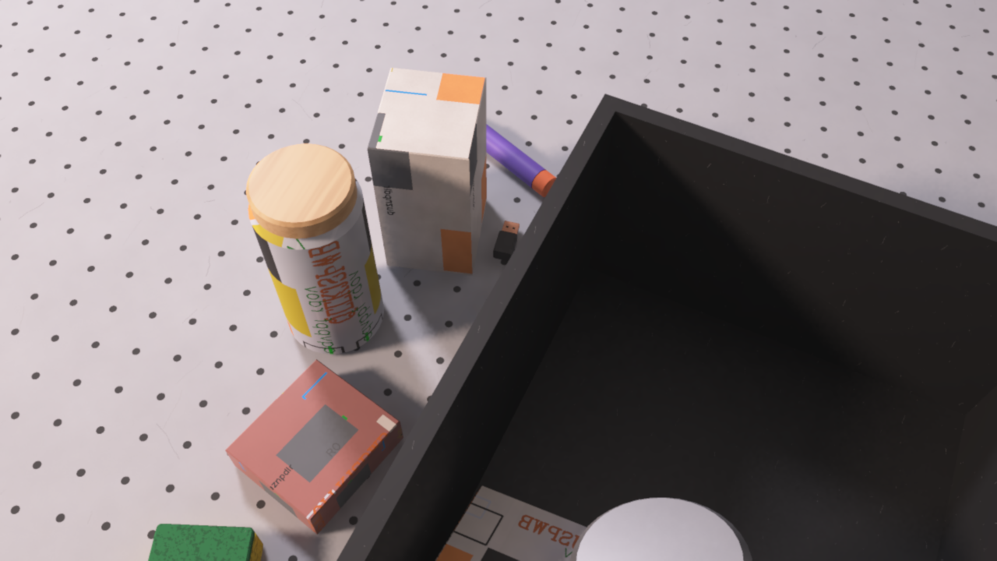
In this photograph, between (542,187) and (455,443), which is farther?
(542,187)

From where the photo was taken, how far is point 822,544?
556 mm

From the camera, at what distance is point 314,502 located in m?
0.54

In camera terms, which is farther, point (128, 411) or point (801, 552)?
point (128, 411)

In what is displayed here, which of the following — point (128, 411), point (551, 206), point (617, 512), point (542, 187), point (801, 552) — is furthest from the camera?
point (542, 187)

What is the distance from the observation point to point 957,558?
0.52 m

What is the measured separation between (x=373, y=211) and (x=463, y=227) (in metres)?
0.11

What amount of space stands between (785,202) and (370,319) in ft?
0.93

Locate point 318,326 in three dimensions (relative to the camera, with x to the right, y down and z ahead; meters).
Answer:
(-0.120, 0.030, 0.592)

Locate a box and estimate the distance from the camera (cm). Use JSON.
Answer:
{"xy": [315, 445], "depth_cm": 56.3}

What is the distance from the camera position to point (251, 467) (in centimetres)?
55.4

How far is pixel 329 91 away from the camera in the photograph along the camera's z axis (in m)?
0.77

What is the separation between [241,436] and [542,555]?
217 mm

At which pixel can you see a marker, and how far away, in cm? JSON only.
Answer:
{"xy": [519, 163], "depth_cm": 70.8}

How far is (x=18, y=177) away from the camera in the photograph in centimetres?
71.8

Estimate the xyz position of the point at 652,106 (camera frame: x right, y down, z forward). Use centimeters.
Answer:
(13.3, -15.1, 76.8)

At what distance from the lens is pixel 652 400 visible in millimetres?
609

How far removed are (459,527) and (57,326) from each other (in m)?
0.35

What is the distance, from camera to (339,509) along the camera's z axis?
0.57 meters
